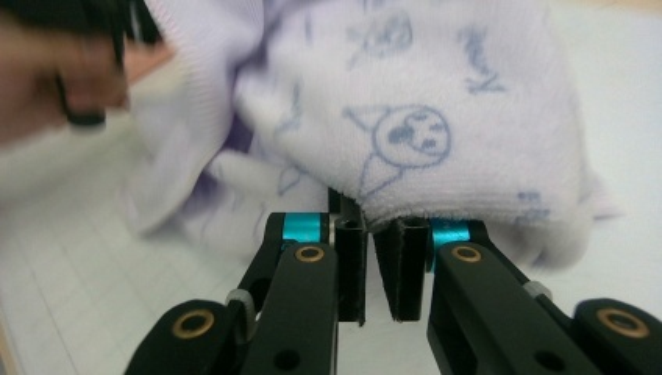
### camera to the point at <153, 299> distance pls
In centimetres, please. Write numbers in words.
Twenty-two centimetres

### Identify whichever of the cloth near <406, 117> and the point at <462, 285> lies farther from the camera.
The cloth near <406, 117>

### Camera distance of the point at <35, 349> (centimetres)? Write numbers in words.
Twenty-one centimetres

### So how far away from us is the point at <16, 222> in this picture (centimetres)? Write numbers in words.
Twenty-eight centimetres

### Tell me the distance between the camera and the point at <16, 232>. In centimetres, please. Write numbers in words.
Twenty-seven centimetres

### Tell me how far into the scene the point at <298, 142> sits, measured from the camera. In centimetres, please. Write numbers in words.
Eleven centimetres

### How far back from the lens is the point at <181, 250> (centimetres)? Write numbers in words.
Twenty-four centimetres

